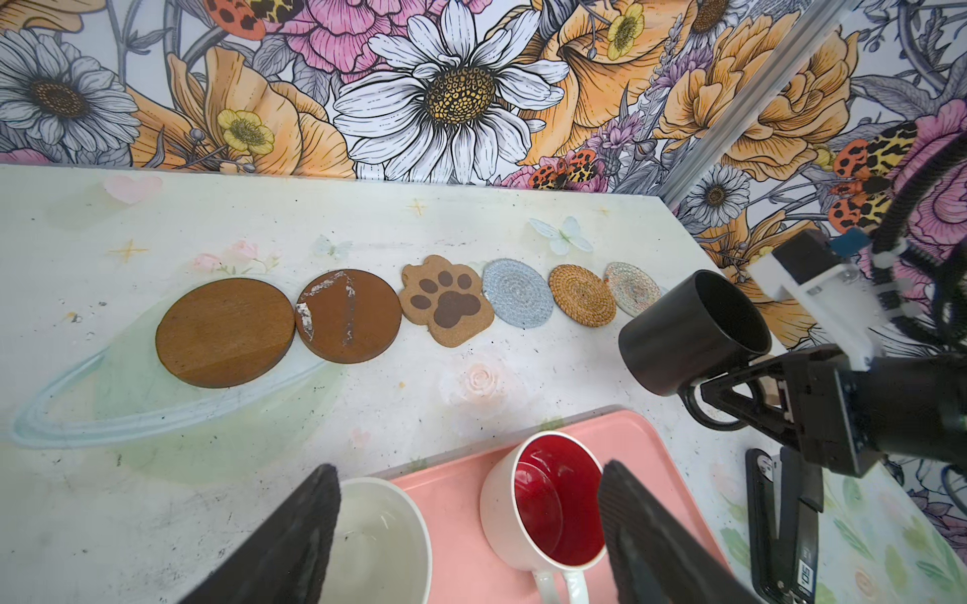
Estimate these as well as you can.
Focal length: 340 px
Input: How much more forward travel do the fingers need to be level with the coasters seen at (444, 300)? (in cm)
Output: approximately 31.2 centimeters
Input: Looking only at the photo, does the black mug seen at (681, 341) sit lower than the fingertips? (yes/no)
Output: no
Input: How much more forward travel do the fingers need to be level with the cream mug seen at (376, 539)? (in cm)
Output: approximately 8.8 centimeters
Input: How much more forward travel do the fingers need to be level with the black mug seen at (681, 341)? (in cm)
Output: approximately 18.2 centimeters
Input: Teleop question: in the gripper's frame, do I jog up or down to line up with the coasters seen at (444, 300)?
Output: down
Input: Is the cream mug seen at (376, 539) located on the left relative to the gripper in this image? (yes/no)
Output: yes
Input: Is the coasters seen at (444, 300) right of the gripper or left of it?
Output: left
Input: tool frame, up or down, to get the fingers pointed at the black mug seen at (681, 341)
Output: down
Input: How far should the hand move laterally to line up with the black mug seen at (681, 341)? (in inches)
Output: right 7.3 inches
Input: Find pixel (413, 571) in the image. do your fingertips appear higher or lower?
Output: higher
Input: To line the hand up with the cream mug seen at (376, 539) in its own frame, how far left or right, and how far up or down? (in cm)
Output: left 6.9 centimeters / down 18.1 centimeters
